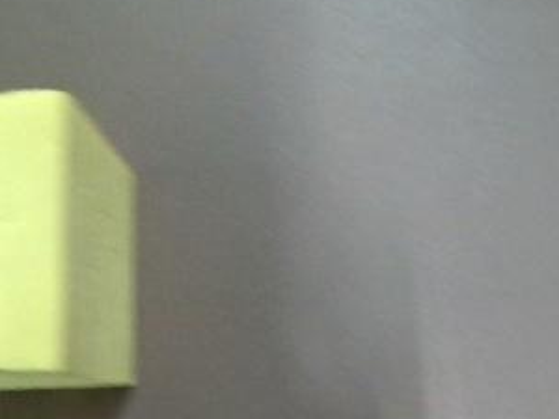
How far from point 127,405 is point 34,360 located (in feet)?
0.200

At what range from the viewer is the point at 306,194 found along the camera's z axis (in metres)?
0.224

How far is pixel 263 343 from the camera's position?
21.2cm

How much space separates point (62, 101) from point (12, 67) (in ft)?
0.275

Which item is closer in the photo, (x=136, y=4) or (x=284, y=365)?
(x=284, y=365)

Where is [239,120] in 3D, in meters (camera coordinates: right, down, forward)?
(-0.012, -0.027, 0.232)

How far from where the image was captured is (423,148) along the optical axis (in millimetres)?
227

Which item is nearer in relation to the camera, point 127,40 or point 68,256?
point 68,256

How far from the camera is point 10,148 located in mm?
165

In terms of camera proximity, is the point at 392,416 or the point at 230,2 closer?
the point at 392,416

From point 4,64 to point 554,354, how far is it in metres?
0.192

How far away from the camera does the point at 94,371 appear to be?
17.4 centimetres

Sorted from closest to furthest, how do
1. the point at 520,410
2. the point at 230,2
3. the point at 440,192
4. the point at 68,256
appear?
the point at 68,256
the point at 520,410
the point at 440,192
the point at 230,2

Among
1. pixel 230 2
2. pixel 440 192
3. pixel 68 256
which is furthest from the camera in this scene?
pixel 230 2

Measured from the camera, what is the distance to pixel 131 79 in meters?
0.238

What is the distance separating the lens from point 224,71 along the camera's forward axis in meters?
0.237

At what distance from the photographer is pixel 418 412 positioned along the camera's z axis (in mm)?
204

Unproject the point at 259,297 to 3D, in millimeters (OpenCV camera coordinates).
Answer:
(-6, 26, 216)

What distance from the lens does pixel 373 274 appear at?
0.216 metres

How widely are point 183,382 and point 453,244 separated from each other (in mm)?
91

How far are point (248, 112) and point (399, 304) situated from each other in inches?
3.00

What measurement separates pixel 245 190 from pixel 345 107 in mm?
42

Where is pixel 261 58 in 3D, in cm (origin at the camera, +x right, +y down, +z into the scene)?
(-0.5, -4.7, 23.8)
